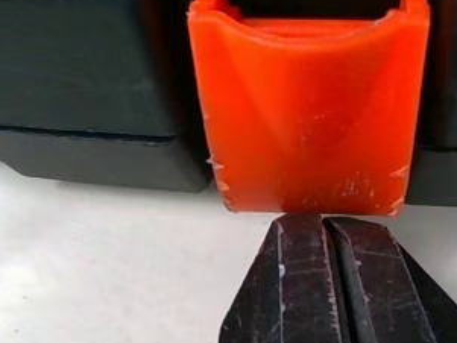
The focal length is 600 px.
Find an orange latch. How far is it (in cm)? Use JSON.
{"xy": [308, 99], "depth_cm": 7.1}
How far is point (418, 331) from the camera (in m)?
0.069
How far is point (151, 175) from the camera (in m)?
0.100
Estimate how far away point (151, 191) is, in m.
0.115
